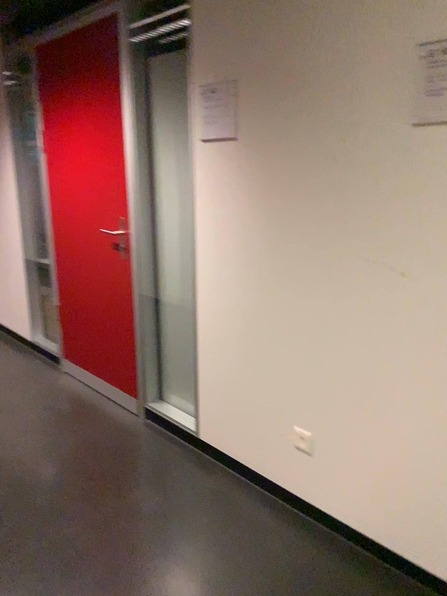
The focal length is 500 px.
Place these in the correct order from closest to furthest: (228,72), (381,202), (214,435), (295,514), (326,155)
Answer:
(381,202), (326,155), (228,72), (295,514), (214,435)

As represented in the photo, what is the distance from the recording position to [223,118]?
196cm

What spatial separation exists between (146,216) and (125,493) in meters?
1.33

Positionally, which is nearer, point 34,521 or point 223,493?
point 34,521

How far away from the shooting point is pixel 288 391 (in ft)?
6.42

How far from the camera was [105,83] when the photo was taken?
2537mm

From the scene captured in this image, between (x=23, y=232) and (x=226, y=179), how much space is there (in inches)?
90.7

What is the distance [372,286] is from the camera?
5.27ft

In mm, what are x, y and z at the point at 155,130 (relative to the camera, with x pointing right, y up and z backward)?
(-328, 793, -2438)

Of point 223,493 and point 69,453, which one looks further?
point 69,453

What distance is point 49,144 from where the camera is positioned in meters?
3.10

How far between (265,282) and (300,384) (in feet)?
1.37

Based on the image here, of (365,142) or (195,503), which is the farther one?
(195,503)

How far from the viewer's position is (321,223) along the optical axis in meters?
1.71

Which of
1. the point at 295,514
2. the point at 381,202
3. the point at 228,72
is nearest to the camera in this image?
the point at 381,202

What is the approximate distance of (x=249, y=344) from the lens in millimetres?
2076

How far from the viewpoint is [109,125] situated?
257 centimetres

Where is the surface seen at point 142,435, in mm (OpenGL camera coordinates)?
(-434, -776, -2668)

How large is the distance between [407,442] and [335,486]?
0.40 metres

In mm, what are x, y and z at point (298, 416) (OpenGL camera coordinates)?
(297, -493, -1947)

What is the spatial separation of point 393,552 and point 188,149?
1833 millimetres

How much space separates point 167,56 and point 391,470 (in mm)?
1993

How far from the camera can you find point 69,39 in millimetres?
2713
